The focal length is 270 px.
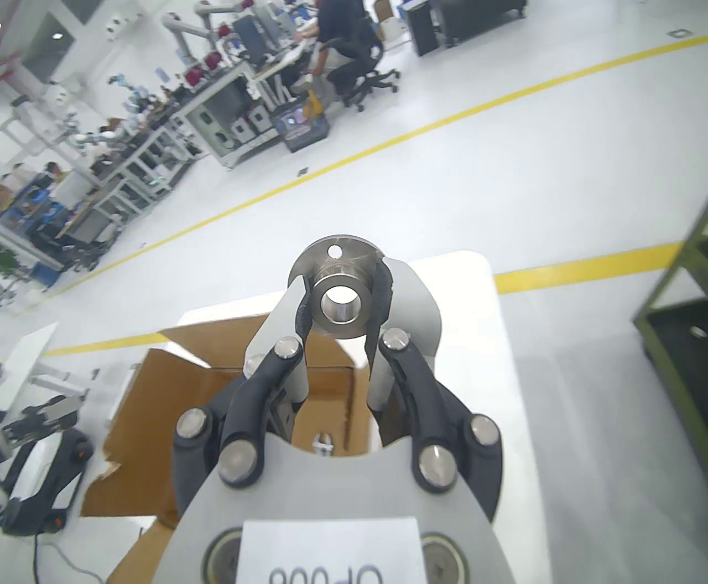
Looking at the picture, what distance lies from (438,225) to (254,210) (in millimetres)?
1842

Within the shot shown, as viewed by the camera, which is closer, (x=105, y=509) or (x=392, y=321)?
(x=392, y=321)

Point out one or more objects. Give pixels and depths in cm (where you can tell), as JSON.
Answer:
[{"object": "wrench", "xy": [324, 443]}, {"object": "flanged metal sleeve", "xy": [355, 259], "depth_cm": 12.7}, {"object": "cardboard box", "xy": [165, 399], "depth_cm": 41.2}, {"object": "white table", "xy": [488, 343], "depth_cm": 43.7}]

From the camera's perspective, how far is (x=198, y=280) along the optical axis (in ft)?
7.645

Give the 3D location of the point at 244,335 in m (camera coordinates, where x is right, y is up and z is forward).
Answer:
(-0.139, -0.070, 0.360)

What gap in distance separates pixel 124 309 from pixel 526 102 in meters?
3.985

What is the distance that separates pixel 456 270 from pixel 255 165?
3307 mm

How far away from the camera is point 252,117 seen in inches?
119.35

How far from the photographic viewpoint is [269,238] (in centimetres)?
215.9

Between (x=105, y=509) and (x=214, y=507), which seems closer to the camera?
(x=214, y=507)

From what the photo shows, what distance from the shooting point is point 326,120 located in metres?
2.661

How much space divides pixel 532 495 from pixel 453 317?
0.274 m

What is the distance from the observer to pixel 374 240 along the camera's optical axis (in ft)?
5.229

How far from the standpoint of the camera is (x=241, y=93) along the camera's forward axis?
10.387 ft

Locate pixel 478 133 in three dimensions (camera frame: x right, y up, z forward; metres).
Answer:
(0.875, 0.992, 1.688)

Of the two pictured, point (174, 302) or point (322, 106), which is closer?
point (174, 302)

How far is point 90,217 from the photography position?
171.38 inches

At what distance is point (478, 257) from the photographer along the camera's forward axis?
0.527 meters
